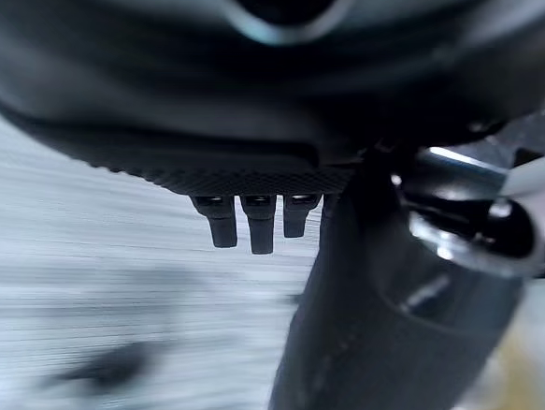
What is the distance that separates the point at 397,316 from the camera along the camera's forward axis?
0.05 m

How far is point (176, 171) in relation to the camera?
7.1 centimetres

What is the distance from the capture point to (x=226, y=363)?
20.34 inches

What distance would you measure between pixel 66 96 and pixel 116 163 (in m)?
0.02

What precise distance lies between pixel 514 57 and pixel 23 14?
6.9 centimetres

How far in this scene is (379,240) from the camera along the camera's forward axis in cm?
5.4

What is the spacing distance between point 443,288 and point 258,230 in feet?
0.36

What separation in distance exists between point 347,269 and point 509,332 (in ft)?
2.02

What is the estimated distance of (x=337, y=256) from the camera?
0.06 metres

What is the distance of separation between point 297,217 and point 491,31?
4.18 inches

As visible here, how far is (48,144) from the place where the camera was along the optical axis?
59mm

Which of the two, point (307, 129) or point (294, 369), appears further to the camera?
point (294, 369)

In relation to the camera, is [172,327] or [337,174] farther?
[172,327]

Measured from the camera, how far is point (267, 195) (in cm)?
10.8

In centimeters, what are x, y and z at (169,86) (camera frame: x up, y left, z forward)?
(1.9, 1.7, 4.9)

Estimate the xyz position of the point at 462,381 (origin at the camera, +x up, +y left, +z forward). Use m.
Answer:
(-0.038, -0.041, 0.056)

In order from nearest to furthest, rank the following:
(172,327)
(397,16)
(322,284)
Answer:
1. (397,16)
2. (322,284)
3. (172,327)

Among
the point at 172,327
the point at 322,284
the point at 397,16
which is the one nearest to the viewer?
the point at 397,16

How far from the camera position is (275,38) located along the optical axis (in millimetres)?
44

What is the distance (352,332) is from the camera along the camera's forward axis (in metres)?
0.06

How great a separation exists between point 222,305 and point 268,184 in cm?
49.9

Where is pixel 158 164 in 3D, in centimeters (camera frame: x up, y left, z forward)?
(0.9, 2.5, 6.5)

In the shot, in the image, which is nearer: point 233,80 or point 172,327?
point 233,80
